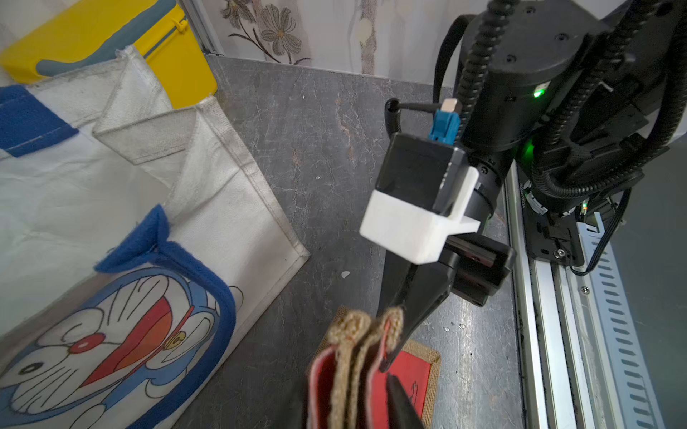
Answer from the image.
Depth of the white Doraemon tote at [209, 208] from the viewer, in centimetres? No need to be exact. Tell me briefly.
The white Doraemon tote at [209, 208] appears at a camera distance of 18 centimetres.
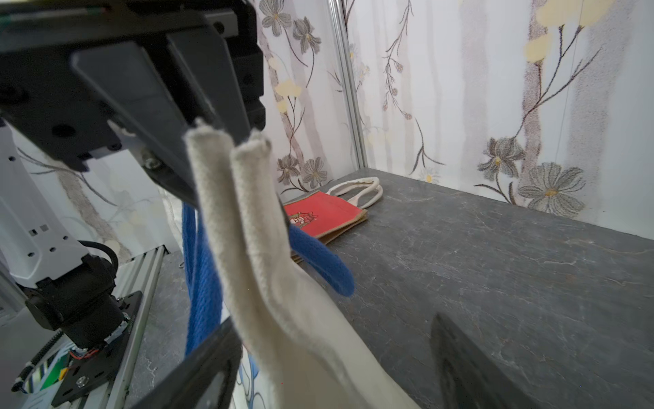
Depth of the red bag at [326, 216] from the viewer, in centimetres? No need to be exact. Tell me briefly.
The red bag at [326, 216] appears at a camera distance of 57 centimetres.
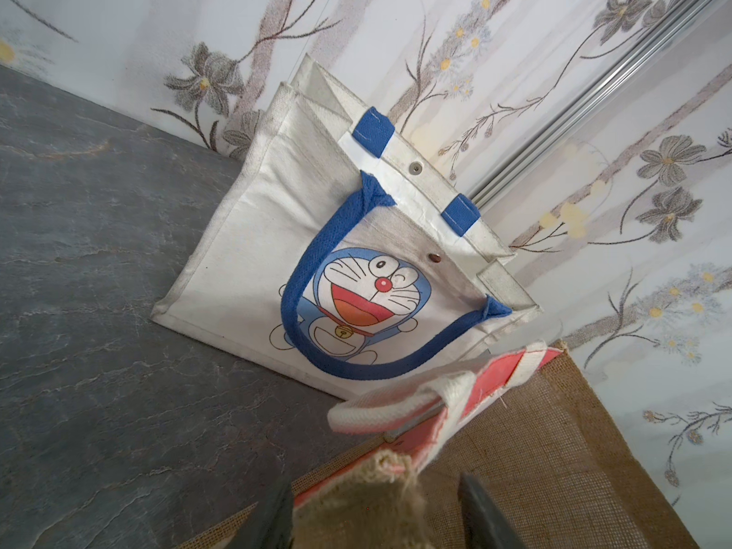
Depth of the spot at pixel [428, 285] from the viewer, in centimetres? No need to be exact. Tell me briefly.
The spot at pixel [428, 285] appears at a camera distance of 29 centimetres.
